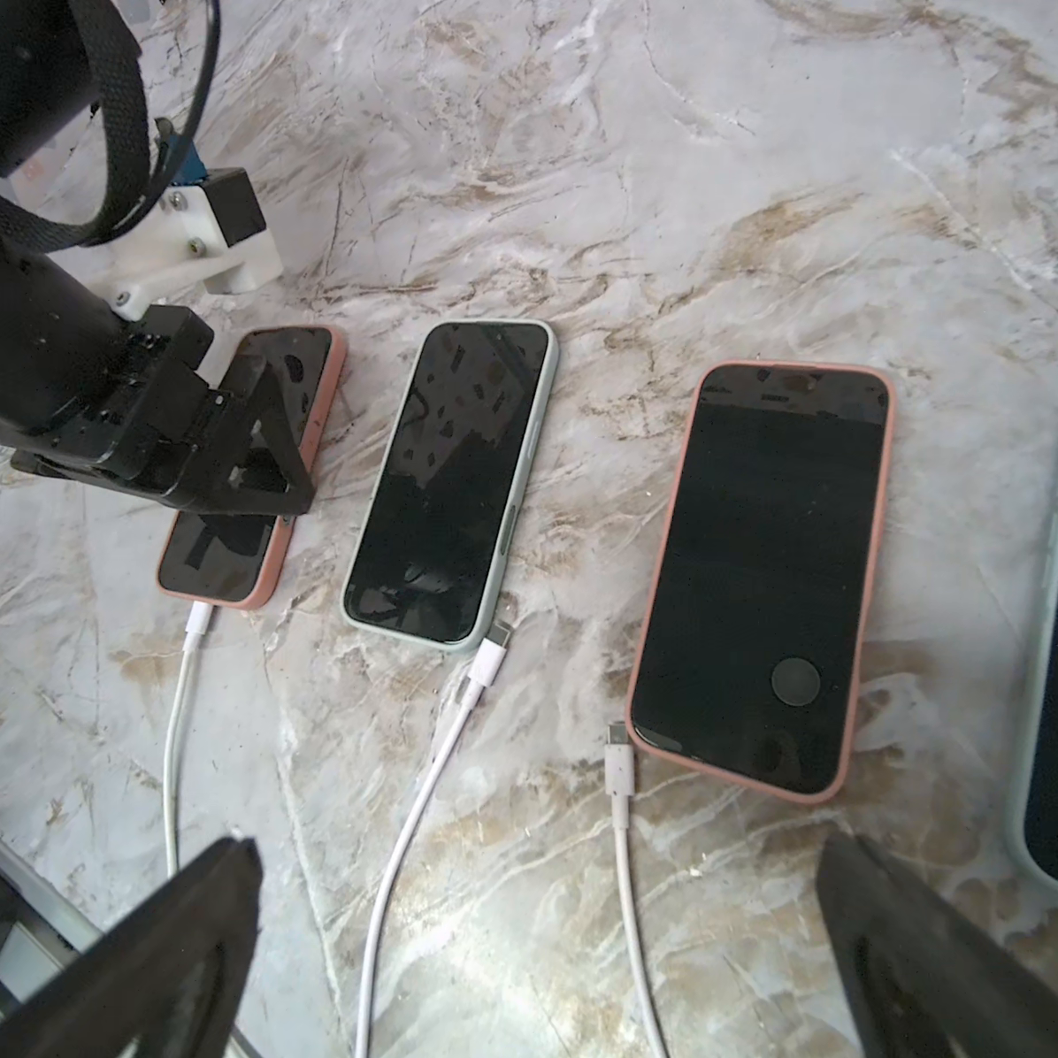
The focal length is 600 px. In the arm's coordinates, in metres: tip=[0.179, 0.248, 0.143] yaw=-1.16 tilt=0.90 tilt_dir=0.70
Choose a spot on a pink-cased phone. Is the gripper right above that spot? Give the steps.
Pink-cased phone: at (739, 779)
Spot straight below the gripper: (677, 826)
Gap right in the picture: about 0.023 m
Gap up in the picture: about 0.014 m
Picture right, in the arm's axes = (cos(yaw), sin(yaw)) = (cos(-1.16), sin(-1.16)) = (0.399, -0.917)
Picture up, in the arm's axes = (-sin(yaw), cos(yaw)) = (0.917, 0.399)
Move = gap right * picture right + gap up * picture up = 0.023 * (0.399, -0.917) + 0.014 * (0.917, 0.399) = (0.022, -0.016) m
New position = tip + move = (0.179, 0.248) + (0.022, -0.016) = (0.201, 0.232) m
Length of the move = sqrt(0.022^2 + (-0.016)^2) = 0.027 m
Lined up (within 0.02 m)? 0.027 >= 0.02, so no
